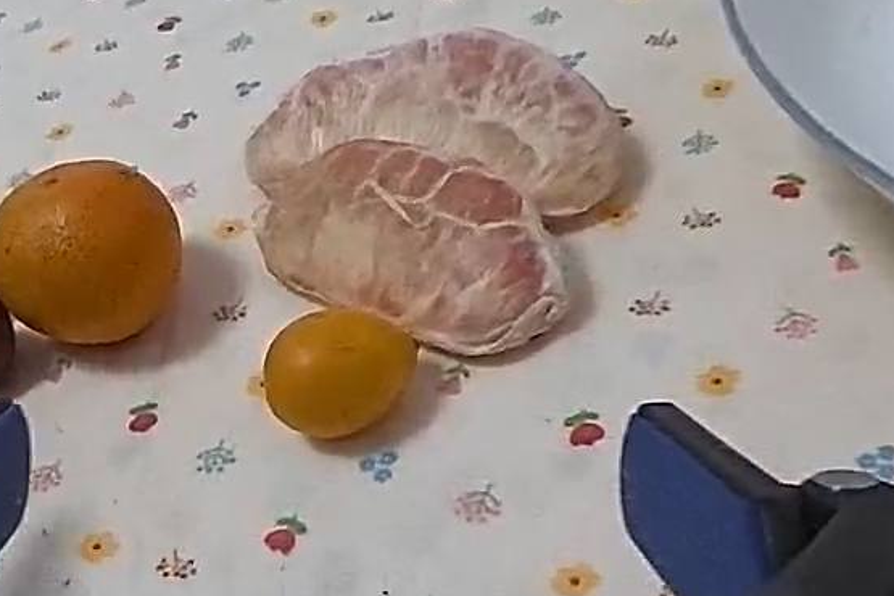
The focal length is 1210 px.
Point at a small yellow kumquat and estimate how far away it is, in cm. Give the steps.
Pixel: (340, 374)
Opposite edges: (272, 341), (400, 405)
Apparent size = √((400 - 272)² + (405 - 341)²) = 143 px
True size ≈ 2.6 cm
Depth = focal length · true size / apparent size = 1210 · 2.6 / 143 = 22.0 cm
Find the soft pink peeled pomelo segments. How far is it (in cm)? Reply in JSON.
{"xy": [418, 250], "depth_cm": 23.5}
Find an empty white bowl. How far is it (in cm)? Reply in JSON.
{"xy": [852, 49], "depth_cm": 24.7}
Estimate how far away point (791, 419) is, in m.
0.195
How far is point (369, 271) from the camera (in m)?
0.241
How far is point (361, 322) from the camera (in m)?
0.219
